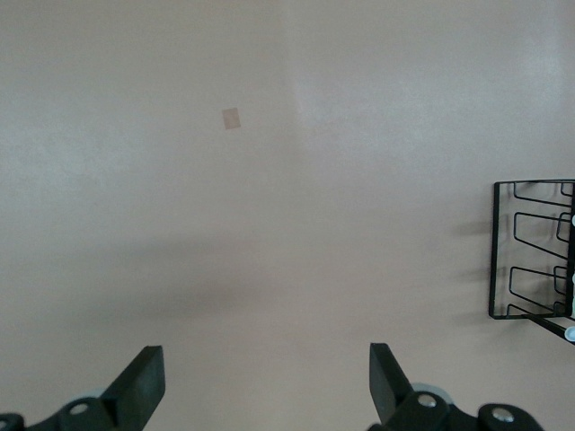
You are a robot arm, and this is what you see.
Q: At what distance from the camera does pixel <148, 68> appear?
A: Roughly 521 mm from the viewpoint.
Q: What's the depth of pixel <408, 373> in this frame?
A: I'd estimate 591 mm.
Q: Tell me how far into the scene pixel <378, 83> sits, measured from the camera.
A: 529 mm from the camera.
